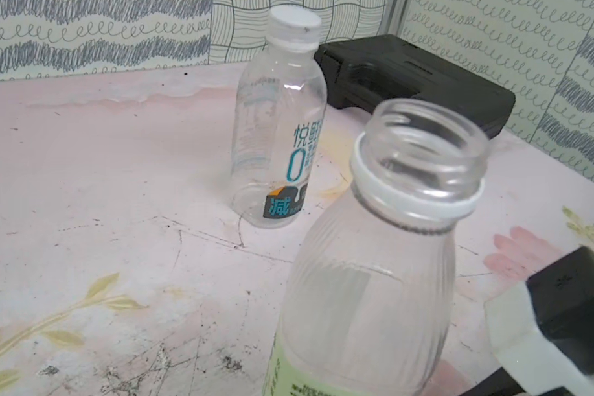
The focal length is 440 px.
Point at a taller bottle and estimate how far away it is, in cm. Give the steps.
Location: (355, 337)
Endpoints: (287, 283), (449, 323)
Span in pixels = √((449 - 287)² + (323 - 283)²) = 167 px
Actual span ≈ 5.8 cm
Distance = focal length · actual span / span in pixels = 440 · 5.8 / 167 = 15.3 cm
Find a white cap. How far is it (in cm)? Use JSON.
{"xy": [293, 23], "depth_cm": 30.8}
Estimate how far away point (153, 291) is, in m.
0.325
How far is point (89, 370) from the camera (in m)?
0.272
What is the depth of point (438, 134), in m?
0.129
